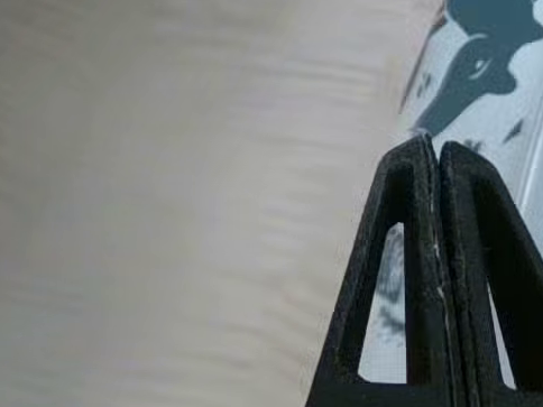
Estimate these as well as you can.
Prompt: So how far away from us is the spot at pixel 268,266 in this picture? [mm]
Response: 319mm

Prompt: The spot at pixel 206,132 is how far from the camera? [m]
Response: 0.36m

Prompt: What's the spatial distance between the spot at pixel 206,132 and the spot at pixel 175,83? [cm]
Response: 4cm

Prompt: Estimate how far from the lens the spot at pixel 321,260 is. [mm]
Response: 316mm

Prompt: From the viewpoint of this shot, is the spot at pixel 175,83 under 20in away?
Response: yes

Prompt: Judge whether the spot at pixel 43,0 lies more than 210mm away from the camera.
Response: yes

